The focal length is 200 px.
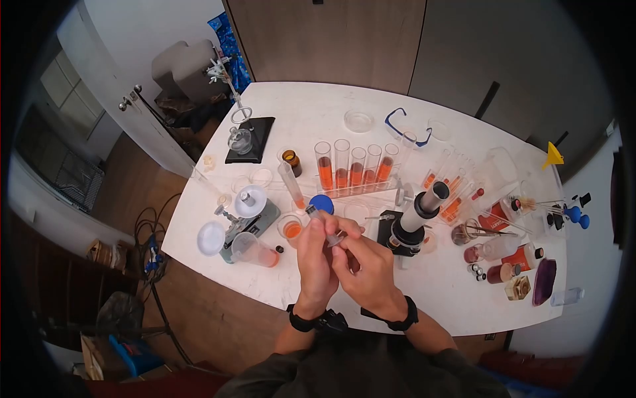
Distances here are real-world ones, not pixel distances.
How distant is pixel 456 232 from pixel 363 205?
26.3 cm

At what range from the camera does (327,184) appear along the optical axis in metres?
0.473

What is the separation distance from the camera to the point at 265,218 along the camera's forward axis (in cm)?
48.5

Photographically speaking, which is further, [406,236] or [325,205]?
[325,205]

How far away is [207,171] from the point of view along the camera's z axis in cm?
59.5

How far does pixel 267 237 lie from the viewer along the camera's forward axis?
0.469m

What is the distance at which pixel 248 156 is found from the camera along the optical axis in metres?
0.597

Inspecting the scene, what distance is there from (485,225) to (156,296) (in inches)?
66.44

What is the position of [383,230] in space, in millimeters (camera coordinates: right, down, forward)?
(128, 62, 378)

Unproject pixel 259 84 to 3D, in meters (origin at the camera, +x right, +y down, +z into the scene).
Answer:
(-0.255, -0.501, 0.769)

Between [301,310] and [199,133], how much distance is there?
128.2 cm

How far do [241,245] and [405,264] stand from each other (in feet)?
1.279

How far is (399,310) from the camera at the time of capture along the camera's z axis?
247mm

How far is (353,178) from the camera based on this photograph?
46.7cm

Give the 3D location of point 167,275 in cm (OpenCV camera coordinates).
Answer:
(-112.8, 57.6, 113.9)

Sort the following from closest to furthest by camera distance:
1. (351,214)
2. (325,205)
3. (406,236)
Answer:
(406,236)
(325,205)
(351,214)

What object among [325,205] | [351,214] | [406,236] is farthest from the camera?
[351,214]

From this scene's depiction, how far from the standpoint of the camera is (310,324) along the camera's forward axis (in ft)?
0.945

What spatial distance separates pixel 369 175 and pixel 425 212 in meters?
0.247

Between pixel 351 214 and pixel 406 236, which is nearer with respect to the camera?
pixel 406 236

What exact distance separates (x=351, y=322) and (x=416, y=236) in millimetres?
224

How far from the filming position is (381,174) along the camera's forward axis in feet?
1.537
